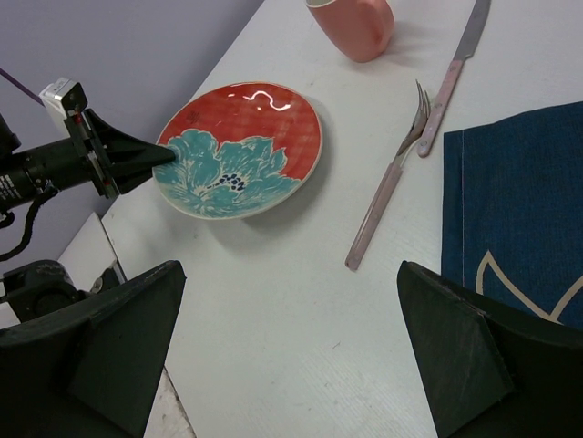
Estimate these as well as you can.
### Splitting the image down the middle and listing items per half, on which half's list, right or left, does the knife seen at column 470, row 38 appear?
right

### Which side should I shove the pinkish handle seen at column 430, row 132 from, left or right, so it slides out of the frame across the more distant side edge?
right

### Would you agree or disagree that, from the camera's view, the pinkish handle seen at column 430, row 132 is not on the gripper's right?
disagree

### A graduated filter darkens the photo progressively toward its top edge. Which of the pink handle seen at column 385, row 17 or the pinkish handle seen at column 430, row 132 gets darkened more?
the pink handle

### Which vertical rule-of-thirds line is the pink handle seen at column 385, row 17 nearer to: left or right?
right

